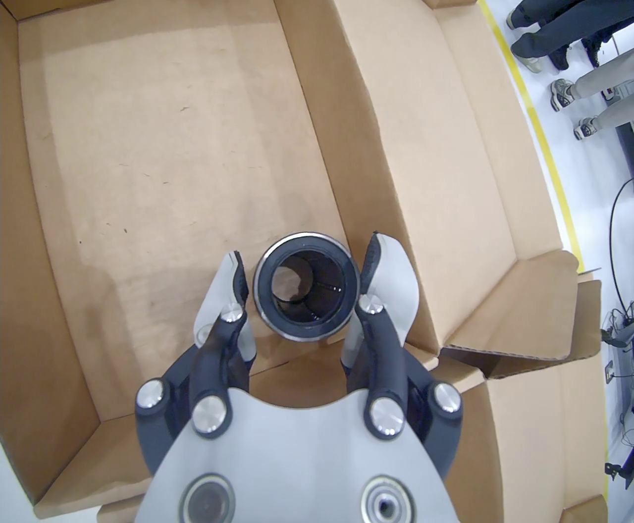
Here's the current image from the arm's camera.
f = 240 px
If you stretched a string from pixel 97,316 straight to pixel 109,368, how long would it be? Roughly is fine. Going straight from pixel 97,316 to pixel 109,368 covers 35 mm.
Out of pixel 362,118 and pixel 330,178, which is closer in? Between pixel 362,118 and pixel 330,178, the one more in the foreground is pixel 362,118.
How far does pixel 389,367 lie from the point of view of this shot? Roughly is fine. In this image, the depth of pixel 389,367 is roughly 67 mm.
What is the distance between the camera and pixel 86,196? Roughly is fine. The distance between the camera and pixel 86,196 comes out to 151 mm.
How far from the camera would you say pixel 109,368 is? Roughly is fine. Looking through the camera, pixel 109,368 is about 148 mm away.
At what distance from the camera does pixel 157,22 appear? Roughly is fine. From the lens, pixel 157,22 is about 166 mm away.
